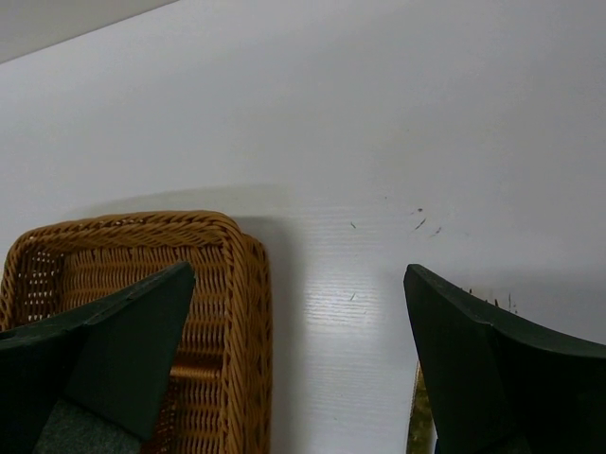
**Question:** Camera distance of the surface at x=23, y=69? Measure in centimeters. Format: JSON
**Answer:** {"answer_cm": 54.9}

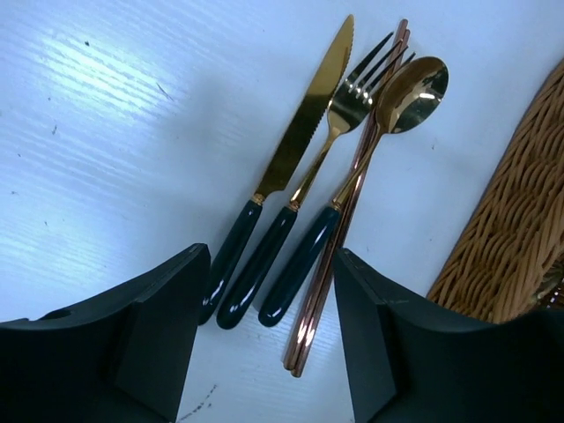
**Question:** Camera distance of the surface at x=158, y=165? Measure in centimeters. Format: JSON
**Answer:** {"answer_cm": 18.2}

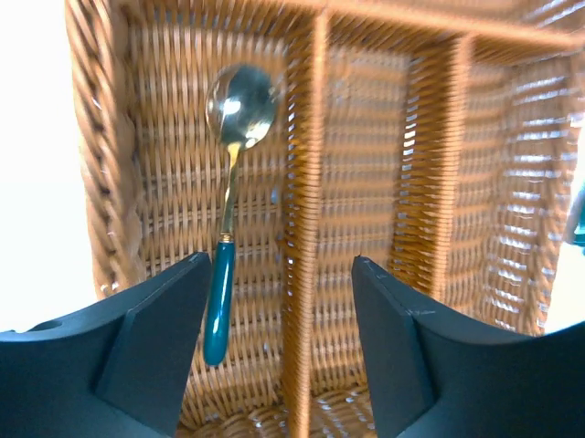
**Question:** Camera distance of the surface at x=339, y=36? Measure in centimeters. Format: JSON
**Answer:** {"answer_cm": 19.9}

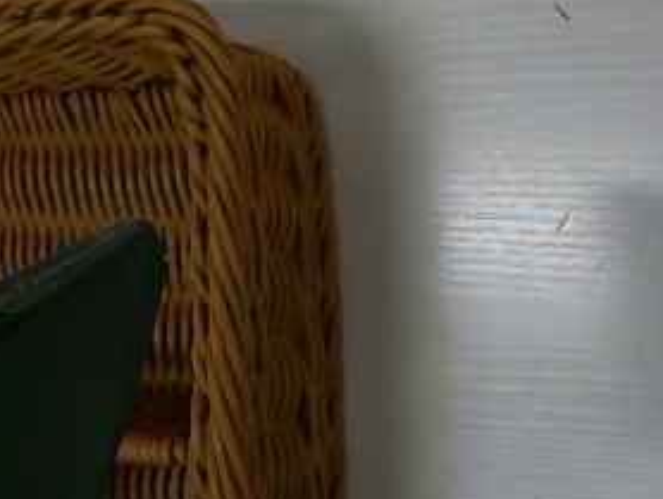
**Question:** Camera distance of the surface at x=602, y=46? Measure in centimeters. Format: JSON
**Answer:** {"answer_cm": 25.1}

